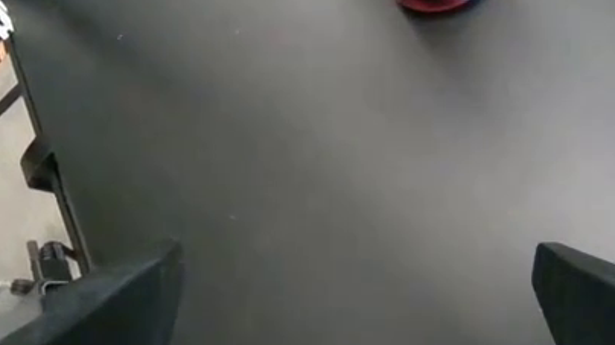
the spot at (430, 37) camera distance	27.6 centimeters.
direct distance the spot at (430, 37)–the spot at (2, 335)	25.8 centimeters.
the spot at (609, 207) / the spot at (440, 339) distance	9.7 centimeters.
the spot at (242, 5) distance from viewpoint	34.6 centimeters.
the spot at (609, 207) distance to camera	21.5 centimeters.
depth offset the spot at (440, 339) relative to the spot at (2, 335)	16.8 centimeters.
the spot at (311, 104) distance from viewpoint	29.9 centimeters.
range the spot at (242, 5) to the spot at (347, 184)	16.0 centimeters.
